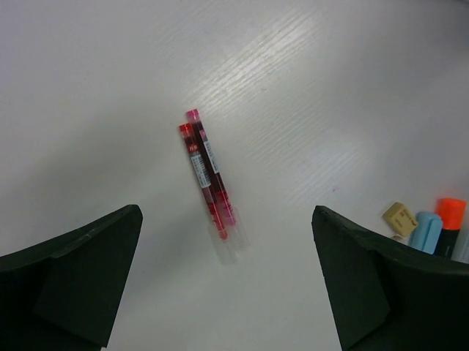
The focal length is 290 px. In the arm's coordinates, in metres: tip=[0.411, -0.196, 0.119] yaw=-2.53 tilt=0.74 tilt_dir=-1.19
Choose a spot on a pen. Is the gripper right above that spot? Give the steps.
Pen: pixel (186, 129)
Going straight down, the gripper lands at: (206, 177)
Offset right in the image: about -0.015 m
Offset up in the image: about 0.043 m
Image right, in the arm's axes = (cos(yaw), sin(yaw)) = (cos(-2.53), sin(-2.53)) = (-0.819, -0.574)
Image up, in the arm's axes = (-sin(yaw), cos(yaw)) = (0.574, -0.819)
Move = offset right * image right + offset up * image up = -0.015 * (-0.819, -0.574) + 0.043 * (0.574, -0.819) = (0.037, -0.027) m
New position = tip + move = (0.411, -0.196) + (0.037, -0.027) = (0.448, -0.223) m
Distance to move = sqrt(0.037^2 + (-0.027)^2) = 0.046 m
Lined up (within 0.02 m)? 0.046 >= 0.02, so no
